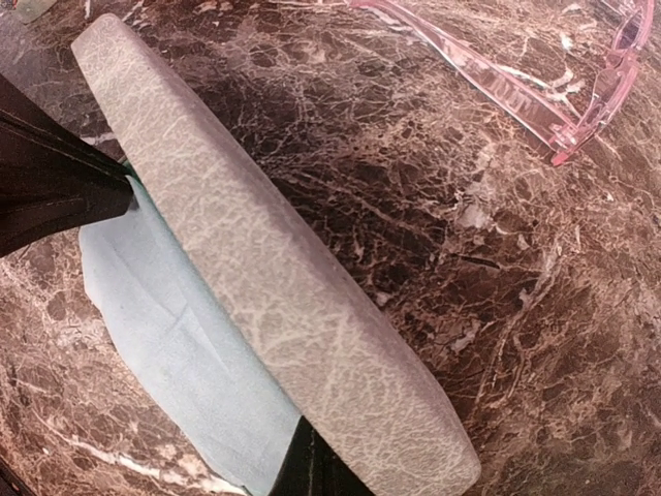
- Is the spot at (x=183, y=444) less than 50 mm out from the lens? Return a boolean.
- False
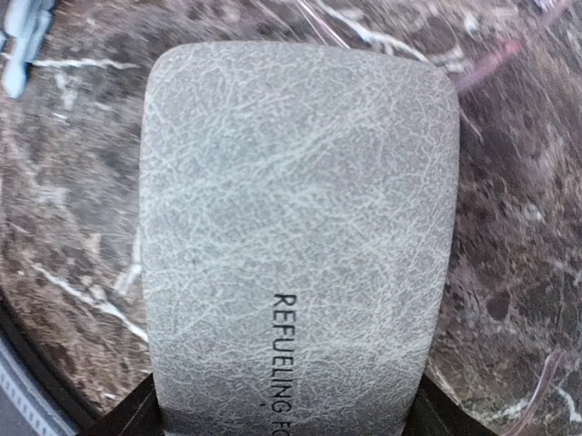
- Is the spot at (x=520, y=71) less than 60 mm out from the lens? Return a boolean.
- False
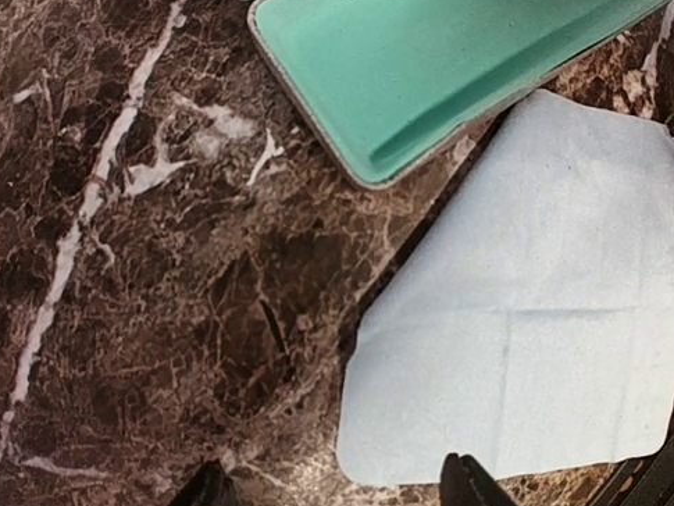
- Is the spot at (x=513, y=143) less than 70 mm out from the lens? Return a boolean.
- False
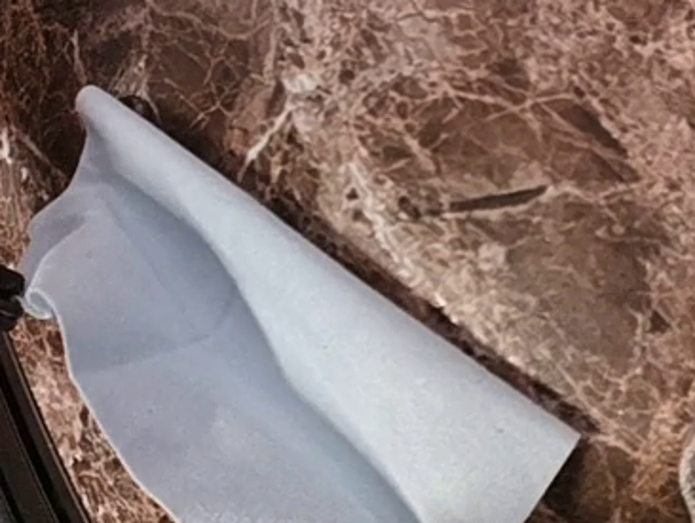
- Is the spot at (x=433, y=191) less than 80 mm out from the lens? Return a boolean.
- False
